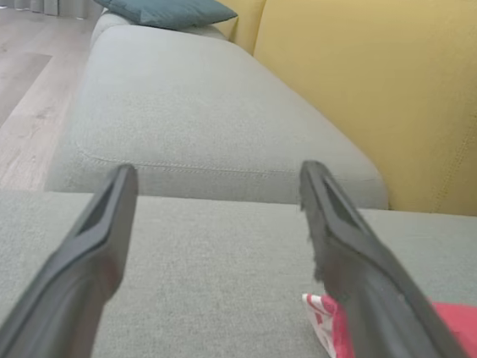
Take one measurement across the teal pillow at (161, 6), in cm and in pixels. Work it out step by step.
Physical size ≈ 51.8 cm
Endpoints: (105, 6), (227, 6)
Size in pixels = 227 - 105 = 122 px
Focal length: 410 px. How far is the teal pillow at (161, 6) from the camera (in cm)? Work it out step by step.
Distance from the camera = focal length × physical size / size in pixels = 410 × 51.8 / 122 = 174.1 cm
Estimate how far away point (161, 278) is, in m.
0.324
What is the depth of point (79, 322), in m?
0.068
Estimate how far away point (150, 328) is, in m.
0.277
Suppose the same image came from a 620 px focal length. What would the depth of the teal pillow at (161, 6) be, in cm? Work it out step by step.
Distance from the camera = focal length × physical size / size in pixels = 620 × 51.8 / 122 = 263.2 cm
